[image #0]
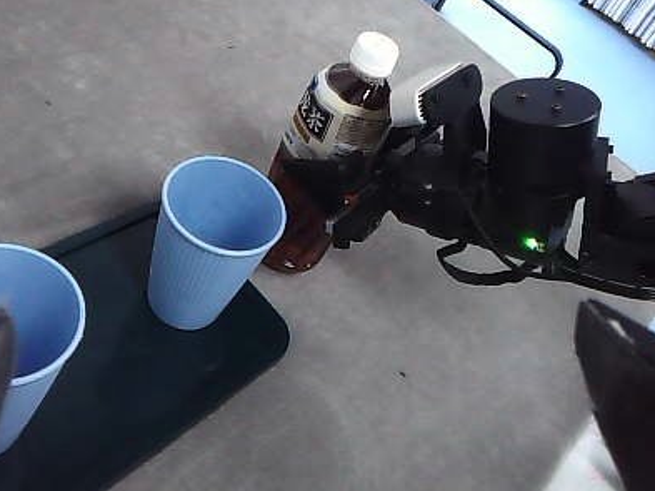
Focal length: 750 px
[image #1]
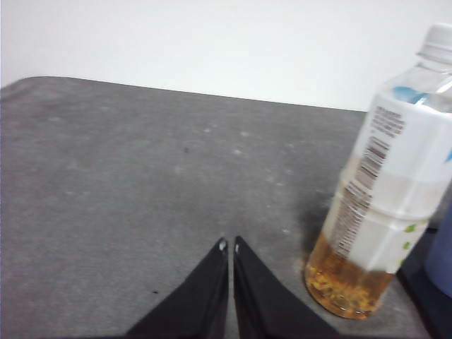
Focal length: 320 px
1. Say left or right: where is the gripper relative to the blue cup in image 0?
right
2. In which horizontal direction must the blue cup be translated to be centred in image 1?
left
